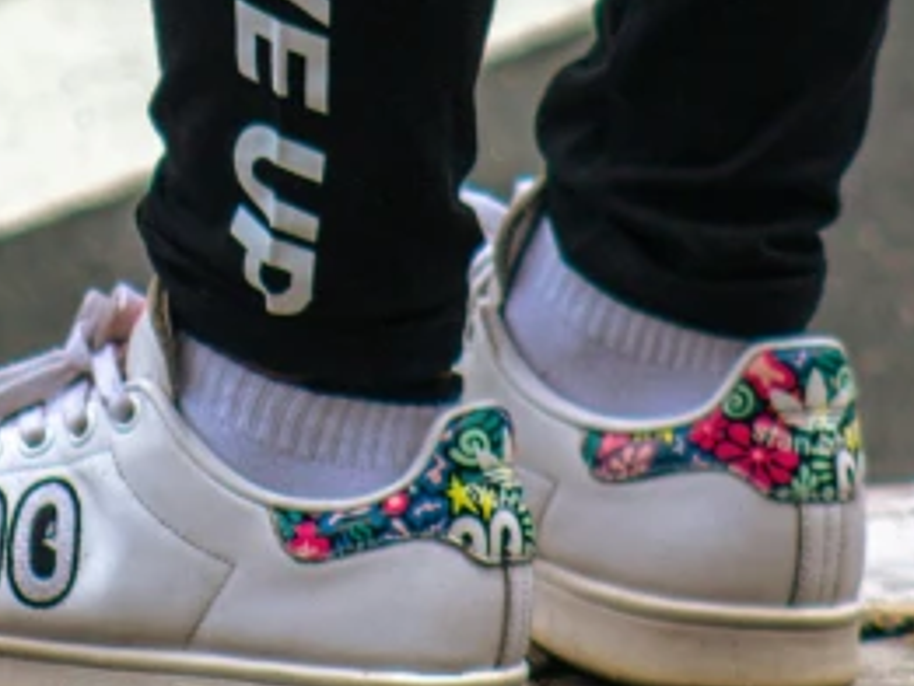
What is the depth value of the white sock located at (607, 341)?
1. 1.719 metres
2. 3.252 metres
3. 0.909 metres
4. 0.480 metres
1

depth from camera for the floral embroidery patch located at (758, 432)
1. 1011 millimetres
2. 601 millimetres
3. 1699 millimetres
3

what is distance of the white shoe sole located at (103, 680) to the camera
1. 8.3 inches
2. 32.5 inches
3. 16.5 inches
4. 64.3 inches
4

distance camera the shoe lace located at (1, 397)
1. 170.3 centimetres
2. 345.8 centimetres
1

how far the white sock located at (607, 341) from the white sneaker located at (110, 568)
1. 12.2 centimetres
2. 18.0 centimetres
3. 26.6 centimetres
2

